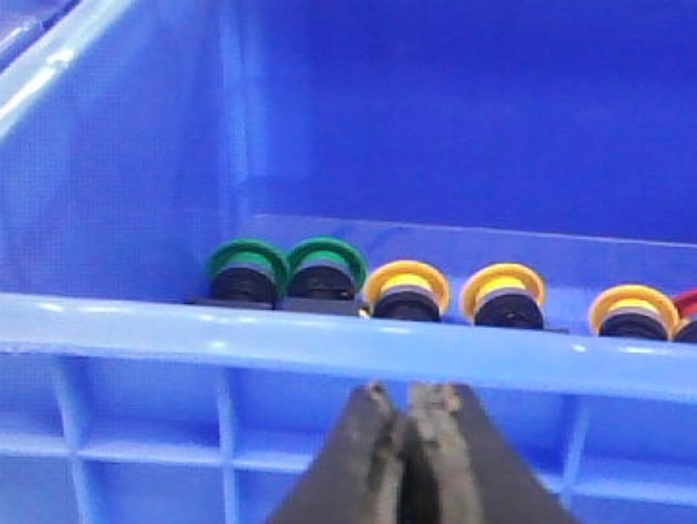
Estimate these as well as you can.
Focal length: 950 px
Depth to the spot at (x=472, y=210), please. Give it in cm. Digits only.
48.9
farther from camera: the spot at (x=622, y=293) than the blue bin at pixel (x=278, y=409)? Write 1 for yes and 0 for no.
1
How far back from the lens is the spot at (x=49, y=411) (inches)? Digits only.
7.4
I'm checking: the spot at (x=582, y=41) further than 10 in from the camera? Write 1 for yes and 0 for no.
1
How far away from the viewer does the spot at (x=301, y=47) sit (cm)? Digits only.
44.9
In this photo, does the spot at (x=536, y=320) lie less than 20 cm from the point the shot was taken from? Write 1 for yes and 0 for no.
0
